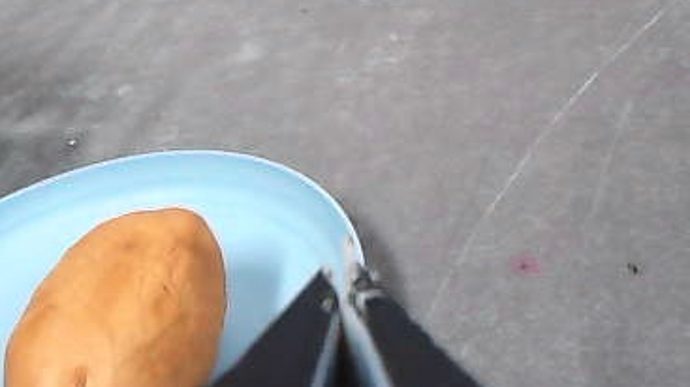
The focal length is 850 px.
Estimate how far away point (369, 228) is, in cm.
34.2
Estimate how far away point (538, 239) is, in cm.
31.6
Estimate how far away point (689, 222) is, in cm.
30.8
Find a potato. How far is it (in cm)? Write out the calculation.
Position in the image: (113, 342)
Edges: (15, 328), (220, 328)
Size in pixels = 220 - 15 = 205 px
True size ≈ 6.1 cm
Depth = focal length · true size / size in pixels = 850 · 6.1 / 205 = 25.3 cm
